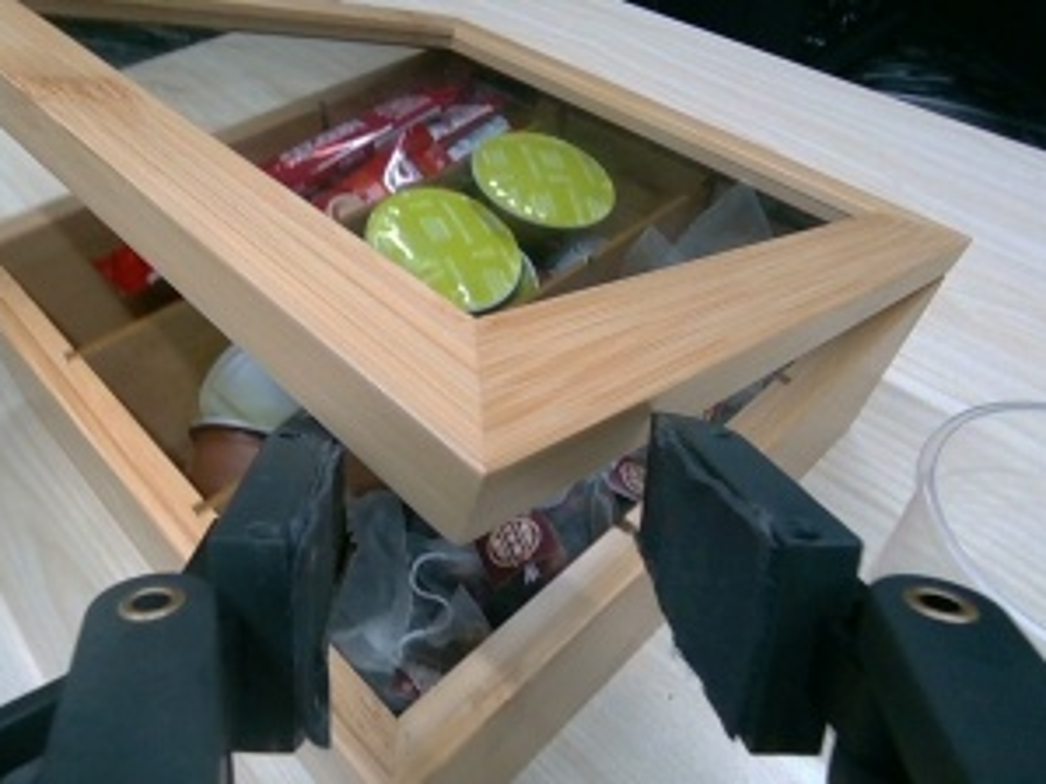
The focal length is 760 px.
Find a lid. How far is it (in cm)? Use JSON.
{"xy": [540, 180], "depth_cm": 26.9}
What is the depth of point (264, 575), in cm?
6.7
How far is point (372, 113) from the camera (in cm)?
28.8
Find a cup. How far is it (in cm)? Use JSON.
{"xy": [1033, 523], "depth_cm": 18.9}
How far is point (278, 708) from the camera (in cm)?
7.0
